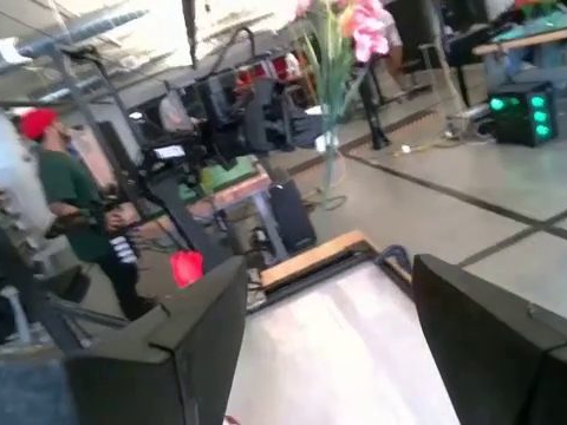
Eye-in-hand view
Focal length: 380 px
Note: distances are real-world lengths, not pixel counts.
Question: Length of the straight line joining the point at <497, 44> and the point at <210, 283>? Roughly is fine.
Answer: 408 centimetres

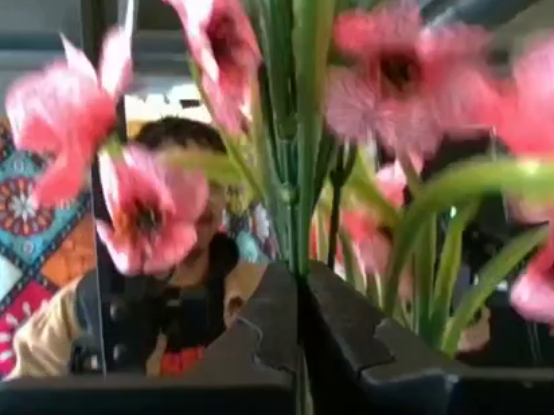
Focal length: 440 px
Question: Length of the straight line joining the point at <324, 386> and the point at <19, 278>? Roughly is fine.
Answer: 208 centimetres

